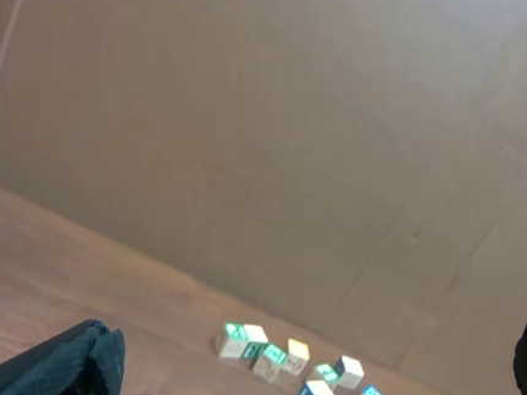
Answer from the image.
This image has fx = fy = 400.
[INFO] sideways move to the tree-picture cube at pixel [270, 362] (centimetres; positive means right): -4.4
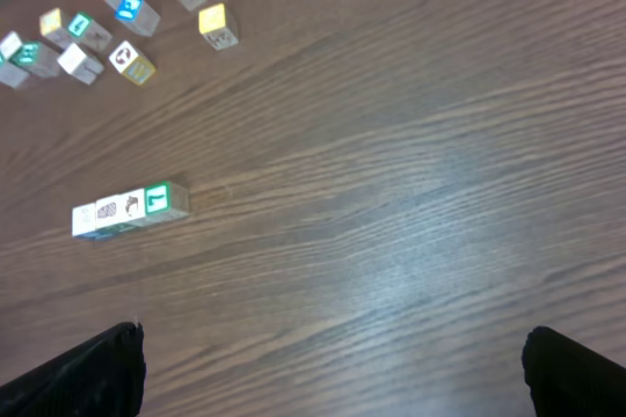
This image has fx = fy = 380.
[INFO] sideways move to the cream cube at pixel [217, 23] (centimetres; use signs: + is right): -13.9
